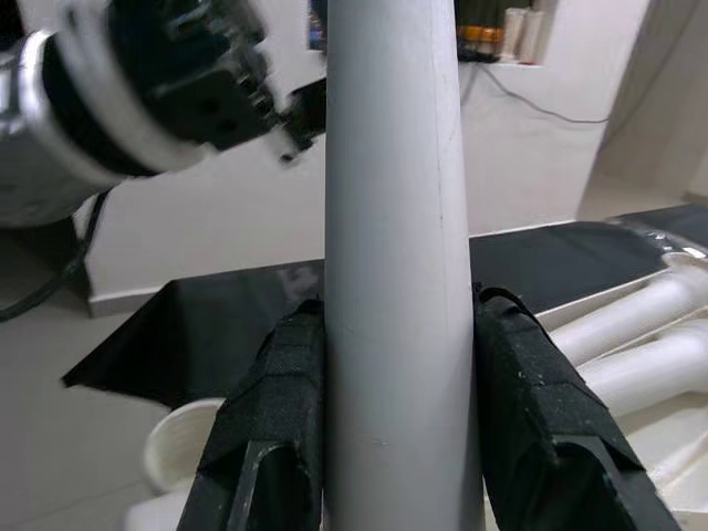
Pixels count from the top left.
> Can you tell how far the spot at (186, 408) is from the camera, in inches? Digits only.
8.9
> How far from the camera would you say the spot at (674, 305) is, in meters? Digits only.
0.379
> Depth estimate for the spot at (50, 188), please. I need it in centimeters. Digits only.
18.0
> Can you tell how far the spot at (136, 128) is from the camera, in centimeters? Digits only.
15.8
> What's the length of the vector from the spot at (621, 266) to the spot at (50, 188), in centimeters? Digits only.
55.0
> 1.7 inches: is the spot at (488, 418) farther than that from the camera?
yep
